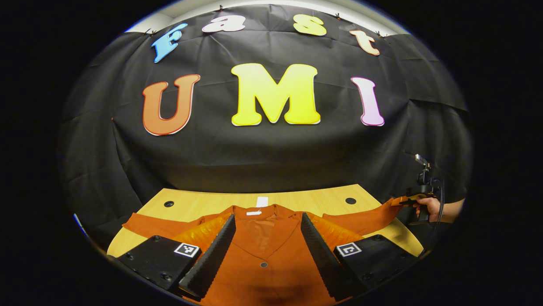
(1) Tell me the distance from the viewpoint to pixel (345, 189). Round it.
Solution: 64 centimetres
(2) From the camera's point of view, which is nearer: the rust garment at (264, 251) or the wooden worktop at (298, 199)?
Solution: the rust garment
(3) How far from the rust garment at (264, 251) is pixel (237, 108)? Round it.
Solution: 56 centimetres
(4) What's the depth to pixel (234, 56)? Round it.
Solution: 45 centimetres
